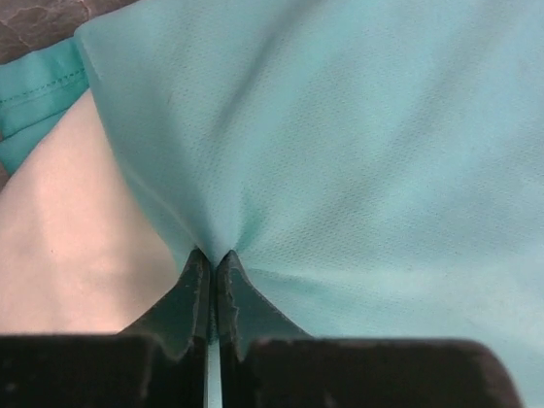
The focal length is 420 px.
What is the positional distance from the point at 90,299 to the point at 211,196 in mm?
59

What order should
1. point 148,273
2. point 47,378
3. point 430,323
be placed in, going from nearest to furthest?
1. point 47,378
2. point 148,273
3. point 430,323

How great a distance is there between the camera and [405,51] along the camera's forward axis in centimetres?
17.1

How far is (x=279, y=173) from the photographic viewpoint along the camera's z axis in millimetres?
151

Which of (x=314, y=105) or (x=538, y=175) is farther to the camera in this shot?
(x=538, y=175)

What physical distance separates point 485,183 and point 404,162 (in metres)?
0.041

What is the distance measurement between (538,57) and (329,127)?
0.355 feet

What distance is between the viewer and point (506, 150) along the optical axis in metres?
0.190

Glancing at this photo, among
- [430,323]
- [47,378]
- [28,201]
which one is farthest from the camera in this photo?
[430,323]

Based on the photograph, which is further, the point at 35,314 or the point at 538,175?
the point at 538,175

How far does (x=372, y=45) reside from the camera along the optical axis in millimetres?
165

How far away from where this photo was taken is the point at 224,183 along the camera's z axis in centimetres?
13.9

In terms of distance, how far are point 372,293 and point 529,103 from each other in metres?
0.109

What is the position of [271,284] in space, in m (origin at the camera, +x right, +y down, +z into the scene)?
(-0.001, 0.029, 0.154)

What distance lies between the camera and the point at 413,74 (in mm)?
173

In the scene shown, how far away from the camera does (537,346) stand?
8.18 inches

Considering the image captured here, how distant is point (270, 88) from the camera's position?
14.7 cm

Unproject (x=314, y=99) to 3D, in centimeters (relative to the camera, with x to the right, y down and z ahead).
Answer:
(1.5, -3.8, 15.6)

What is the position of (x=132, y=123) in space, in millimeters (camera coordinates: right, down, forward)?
(-47, -27, 138)

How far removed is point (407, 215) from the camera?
17.1 cm

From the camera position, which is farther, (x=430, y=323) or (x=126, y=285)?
(x=430, y=323)

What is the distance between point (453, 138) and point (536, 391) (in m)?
0.131

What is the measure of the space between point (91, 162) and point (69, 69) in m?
0.033
